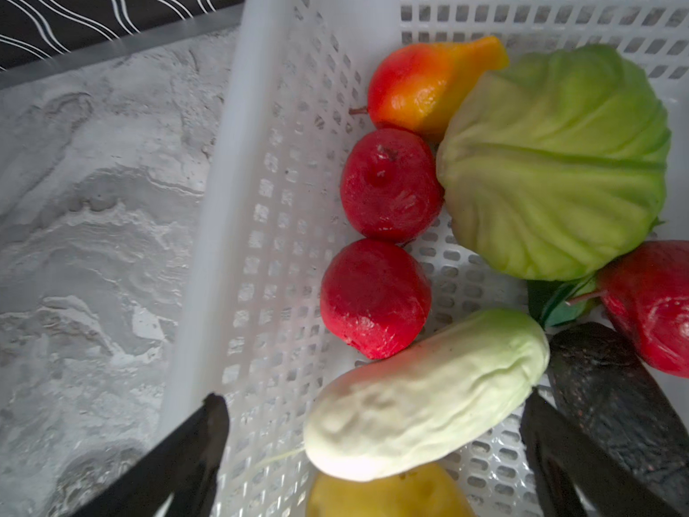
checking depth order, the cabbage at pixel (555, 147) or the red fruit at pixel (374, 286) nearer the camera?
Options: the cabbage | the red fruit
the cabbage
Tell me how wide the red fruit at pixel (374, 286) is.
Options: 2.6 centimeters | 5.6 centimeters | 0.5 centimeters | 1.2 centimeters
5.6 centimeters
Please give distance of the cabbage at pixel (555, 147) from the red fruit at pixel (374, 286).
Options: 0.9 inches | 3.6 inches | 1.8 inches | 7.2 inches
3.6 inches
